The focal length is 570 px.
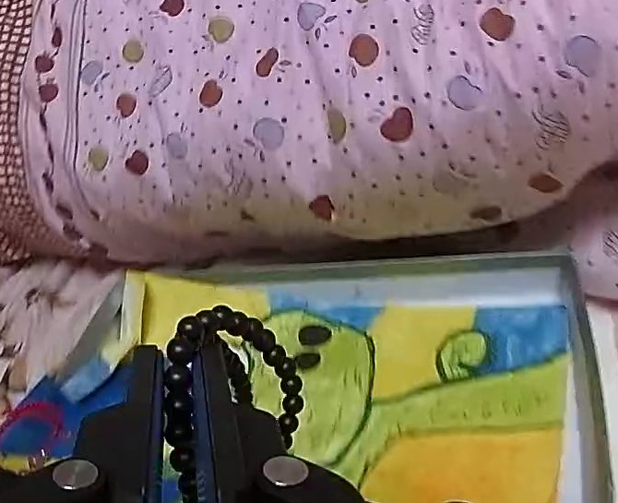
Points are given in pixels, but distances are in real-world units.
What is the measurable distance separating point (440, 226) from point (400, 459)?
0.469 ft

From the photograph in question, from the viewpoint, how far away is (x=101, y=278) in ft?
1.728

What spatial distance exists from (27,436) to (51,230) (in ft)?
0.641

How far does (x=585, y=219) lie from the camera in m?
0.358

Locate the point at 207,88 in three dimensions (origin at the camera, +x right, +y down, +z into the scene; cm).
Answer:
(-6.3, -10.6, 35.3)

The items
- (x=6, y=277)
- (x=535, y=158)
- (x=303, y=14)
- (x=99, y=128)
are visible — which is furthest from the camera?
(x=6, y=277)

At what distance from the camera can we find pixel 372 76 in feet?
0.993

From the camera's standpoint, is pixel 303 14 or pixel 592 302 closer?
pixel 303 14

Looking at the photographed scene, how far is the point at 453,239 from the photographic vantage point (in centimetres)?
39.8

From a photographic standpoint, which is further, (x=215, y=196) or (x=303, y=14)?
(x=215, y=196)

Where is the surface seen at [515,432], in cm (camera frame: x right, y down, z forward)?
(12.4, 10.3, 30.4)

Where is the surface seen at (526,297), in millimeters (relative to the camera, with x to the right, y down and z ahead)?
(150, 32, 367)

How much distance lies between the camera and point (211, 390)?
10.2 cm

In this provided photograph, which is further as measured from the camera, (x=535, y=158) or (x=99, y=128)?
(x=99, y=128)

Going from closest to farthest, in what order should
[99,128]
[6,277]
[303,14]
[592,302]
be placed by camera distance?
[303,14], [592,302], [99,128], [6,277]

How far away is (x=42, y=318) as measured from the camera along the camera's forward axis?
48.7 centimetres

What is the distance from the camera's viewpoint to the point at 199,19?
365mm

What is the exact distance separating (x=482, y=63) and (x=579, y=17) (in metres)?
0.058

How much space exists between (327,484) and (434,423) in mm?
265

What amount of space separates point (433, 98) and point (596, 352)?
168 mm

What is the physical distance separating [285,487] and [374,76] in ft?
0.863

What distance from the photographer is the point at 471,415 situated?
1.054 feet

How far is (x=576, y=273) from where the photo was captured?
1.110 feet
